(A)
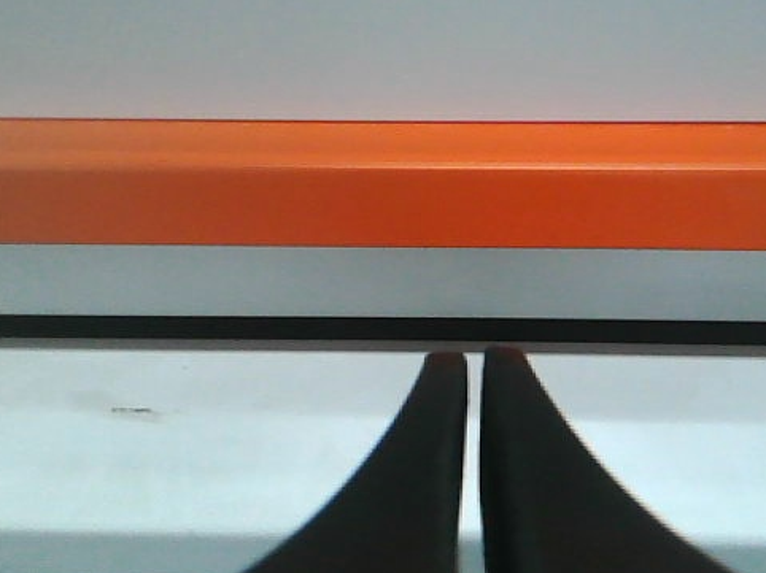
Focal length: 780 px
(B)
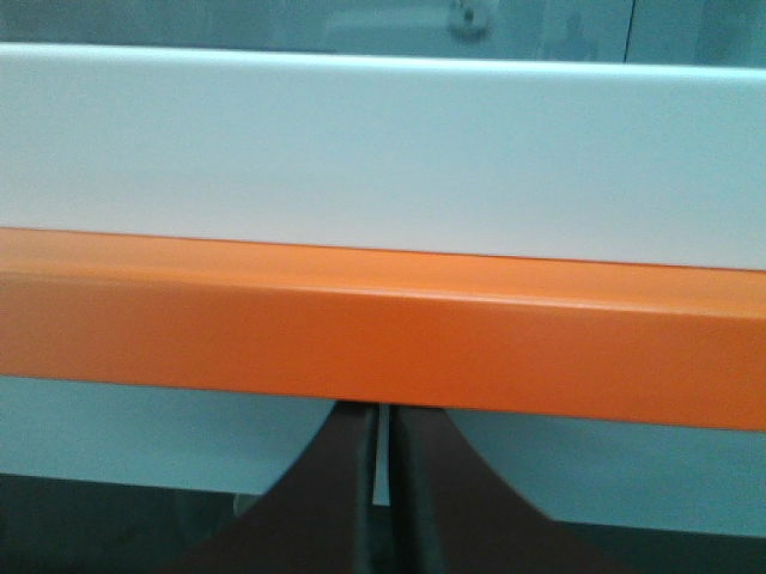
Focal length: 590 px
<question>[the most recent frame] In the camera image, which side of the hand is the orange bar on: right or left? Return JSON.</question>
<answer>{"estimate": "right"}</answer>
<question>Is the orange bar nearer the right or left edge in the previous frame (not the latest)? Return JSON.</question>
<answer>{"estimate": "left"}</answer>
